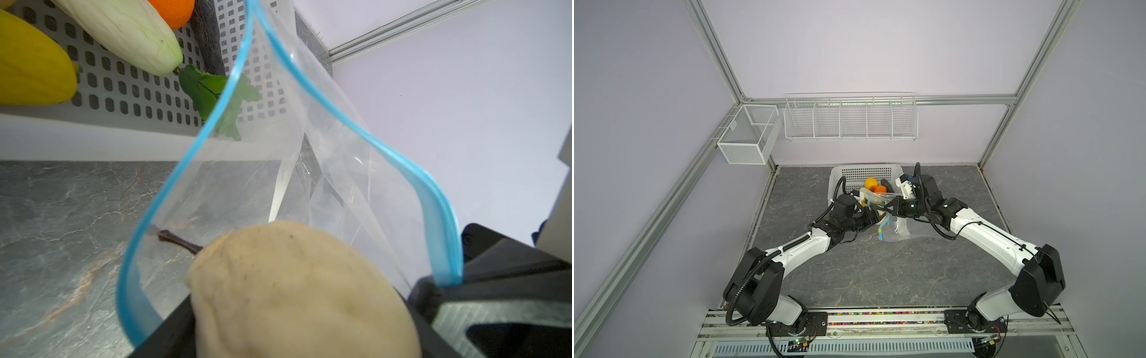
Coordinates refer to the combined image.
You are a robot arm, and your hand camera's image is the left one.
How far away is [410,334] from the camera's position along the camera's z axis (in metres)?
0.063

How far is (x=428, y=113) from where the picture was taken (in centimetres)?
57.7

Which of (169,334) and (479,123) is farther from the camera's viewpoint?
(479,123)

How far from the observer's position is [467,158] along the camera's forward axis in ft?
1.761

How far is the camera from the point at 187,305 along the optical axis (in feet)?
0.247

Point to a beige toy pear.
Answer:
(294,294)

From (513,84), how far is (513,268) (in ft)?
2.127

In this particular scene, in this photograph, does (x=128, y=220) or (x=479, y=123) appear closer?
(x=128, y=220)

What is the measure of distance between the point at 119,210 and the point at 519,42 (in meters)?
0.827

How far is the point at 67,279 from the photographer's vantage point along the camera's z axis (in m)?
0.143

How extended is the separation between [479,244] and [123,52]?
0.276 metres

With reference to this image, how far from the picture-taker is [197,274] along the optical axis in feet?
0.237

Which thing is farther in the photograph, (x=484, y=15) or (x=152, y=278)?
(x=484, y=15)

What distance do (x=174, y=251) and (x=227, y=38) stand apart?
224mm

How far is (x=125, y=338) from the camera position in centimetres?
16.7

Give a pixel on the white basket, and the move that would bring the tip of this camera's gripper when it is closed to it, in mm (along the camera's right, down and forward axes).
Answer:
(92, 139), offset (-80, -65, -12)

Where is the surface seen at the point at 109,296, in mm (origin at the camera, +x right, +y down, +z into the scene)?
(-144, 90, 160)

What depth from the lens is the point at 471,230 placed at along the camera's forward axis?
131mm

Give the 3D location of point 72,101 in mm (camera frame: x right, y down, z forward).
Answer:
(-160, -51, 148)
